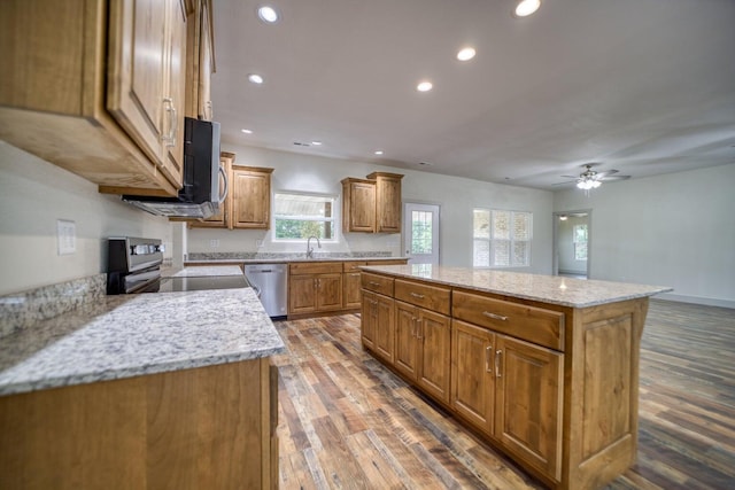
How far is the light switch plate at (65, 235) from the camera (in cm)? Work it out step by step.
Edge pixels: (67, 219), (66, 254)
Actual size: about 12.4 cm
Size in the image = sqrt((67 - 66)^2 + (254 - 219)^2) = 35 px
Focal length: about 290 px
Distance = focal length * actual size / size in the image = 290 * 12.4 / 35 = 102.7 cm
